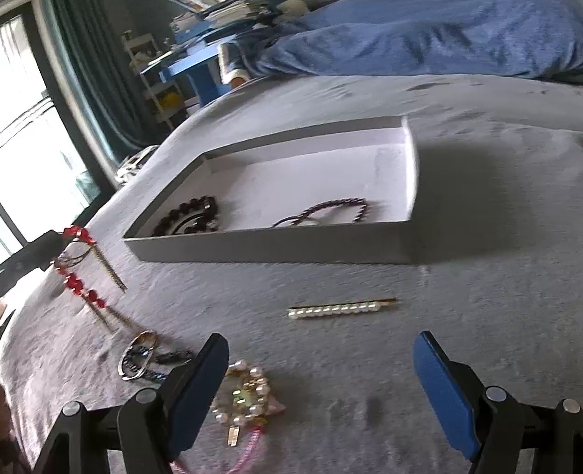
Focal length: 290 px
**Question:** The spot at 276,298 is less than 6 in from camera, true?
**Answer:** no

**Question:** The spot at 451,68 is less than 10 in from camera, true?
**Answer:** no

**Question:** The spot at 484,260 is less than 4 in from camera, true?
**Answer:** no

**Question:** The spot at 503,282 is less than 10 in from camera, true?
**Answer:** yes

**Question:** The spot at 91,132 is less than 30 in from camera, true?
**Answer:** no

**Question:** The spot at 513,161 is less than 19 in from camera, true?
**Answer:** yes

